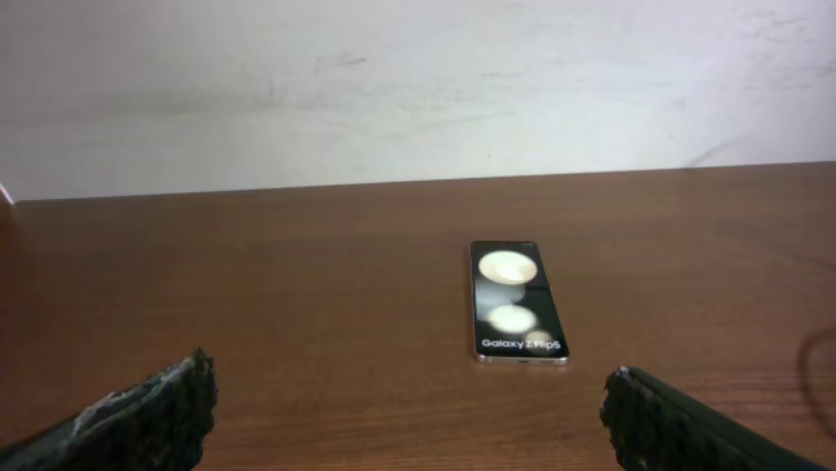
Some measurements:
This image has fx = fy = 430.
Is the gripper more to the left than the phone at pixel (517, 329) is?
yes
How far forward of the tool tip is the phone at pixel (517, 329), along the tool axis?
206 mm
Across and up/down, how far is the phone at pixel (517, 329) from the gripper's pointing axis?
right 81 mm / down 147 mm
